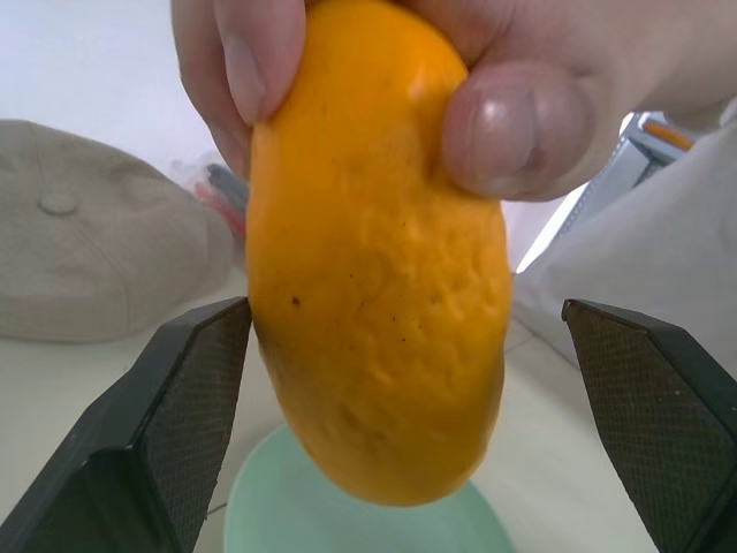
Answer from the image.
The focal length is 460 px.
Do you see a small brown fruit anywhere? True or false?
False
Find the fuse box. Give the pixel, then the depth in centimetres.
I can't spot any fuse box.
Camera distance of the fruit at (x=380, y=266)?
~7.2 cm
